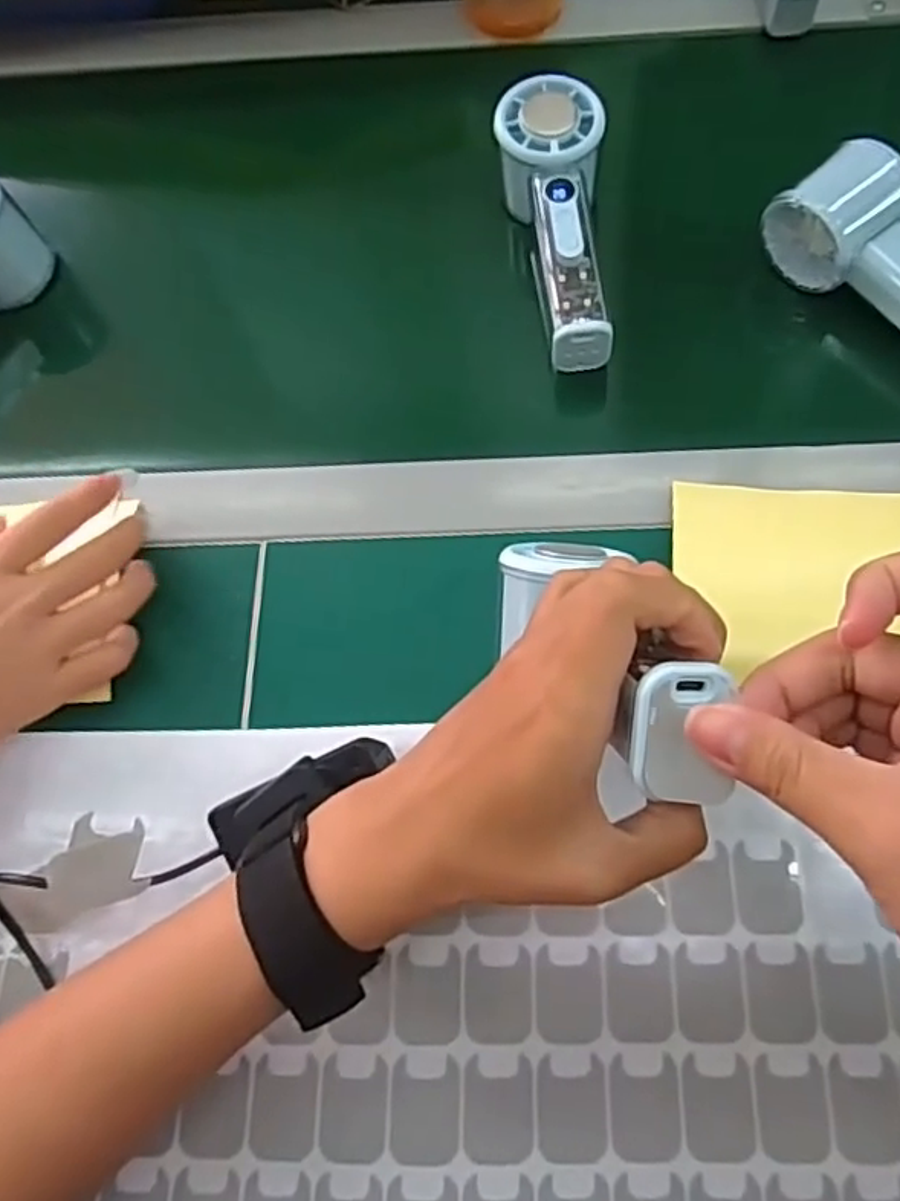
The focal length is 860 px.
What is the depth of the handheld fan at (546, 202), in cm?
46.9
